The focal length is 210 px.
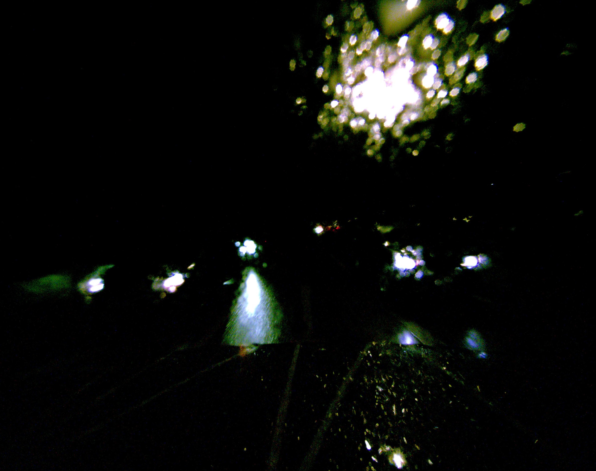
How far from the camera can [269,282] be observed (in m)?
7.04

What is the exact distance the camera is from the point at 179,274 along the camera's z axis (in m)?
3.81

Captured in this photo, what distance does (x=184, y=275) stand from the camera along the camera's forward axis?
12.7 feet

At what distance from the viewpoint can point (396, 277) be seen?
4656 mm

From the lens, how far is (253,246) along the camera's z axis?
11.0m

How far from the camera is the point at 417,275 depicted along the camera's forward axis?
4465 mm

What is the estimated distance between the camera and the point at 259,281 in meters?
7.42

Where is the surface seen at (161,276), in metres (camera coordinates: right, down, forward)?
(-2.48, 0.69, 3.75)

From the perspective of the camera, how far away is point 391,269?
4715mm

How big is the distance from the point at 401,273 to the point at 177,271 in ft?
14.9

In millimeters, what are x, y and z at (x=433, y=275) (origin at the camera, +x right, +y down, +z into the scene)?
(2824, 783, 4388)

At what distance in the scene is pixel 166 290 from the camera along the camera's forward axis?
147 inches

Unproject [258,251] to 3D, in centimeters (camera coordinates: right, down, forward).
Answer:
(-228, 75, 1169)

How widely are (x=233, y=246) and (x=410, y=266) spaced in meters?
5.00
